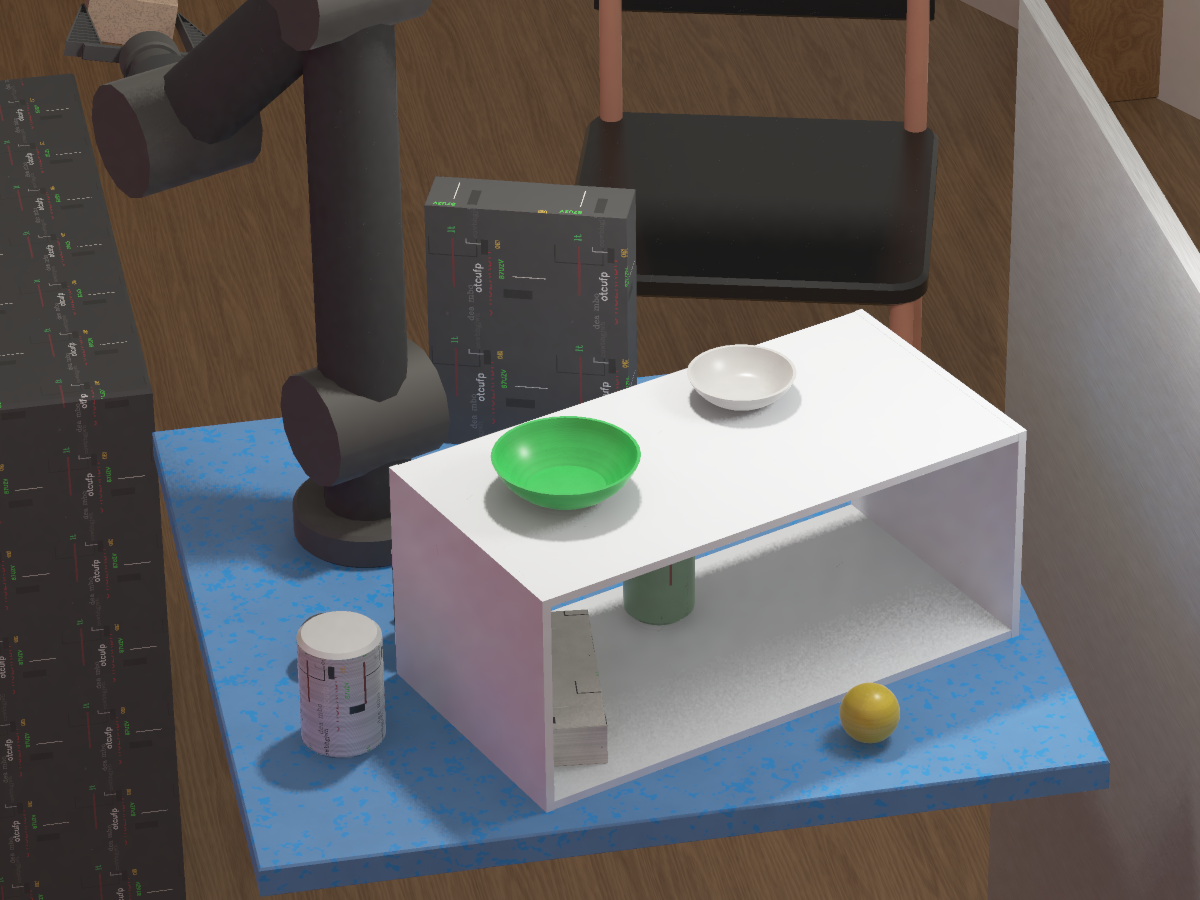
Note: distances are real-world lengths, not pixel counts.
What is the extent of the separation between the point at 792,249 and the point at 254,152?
1590mm

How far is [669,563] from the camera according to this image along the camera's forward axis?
4338 millimetres

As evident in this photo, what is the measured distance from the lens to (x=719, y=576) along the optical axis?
15.378ft

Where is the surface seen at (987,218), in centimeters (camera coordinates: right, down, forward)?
(53.8, -32.2, 713.8)

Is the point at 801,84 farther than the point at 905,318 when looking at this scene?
Yes

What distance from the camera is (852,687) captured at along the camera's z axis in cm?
453.2

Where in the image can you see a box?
(576, 692)

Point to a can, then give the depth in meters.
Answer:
(341, 684), 4.417 meters

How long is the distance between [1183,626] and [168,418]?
2.41 m

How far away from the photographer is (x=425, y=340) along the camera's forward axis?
687.0 centimetres

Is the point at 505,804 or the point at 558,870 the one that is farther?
the point at 558,870

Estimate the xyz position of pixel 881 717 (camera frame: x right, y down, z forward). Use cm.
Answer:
(24.3, 23.1, 444.2)

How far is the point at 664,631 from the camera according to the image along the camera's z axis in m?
4.61

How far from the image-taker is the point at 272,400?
265.45 inches

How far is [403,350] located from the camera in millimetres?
4660

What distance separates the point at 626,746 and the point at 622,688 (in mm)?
89

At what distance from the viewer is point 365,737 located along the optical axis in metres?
4.45

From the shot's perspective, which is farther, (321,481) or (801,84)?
(801,84)

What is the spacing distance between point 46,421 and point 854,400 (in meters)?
1.09
